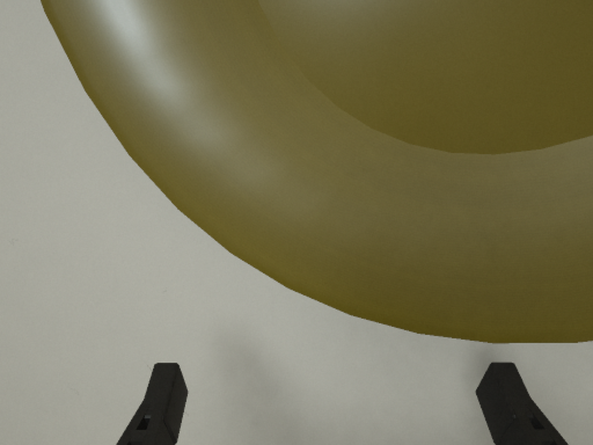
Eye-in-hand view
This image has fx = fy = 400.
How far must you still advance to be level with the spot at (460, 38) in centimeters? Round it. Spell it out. Four centimetres
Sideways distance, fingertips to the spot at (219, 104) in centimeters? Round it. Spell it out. Left by three centimetres
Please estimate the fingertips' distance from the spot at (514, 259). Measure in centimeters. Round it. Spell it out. Six centimetres
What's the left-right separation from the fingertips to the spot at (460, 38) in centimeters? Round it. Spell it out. Right by three centimetres
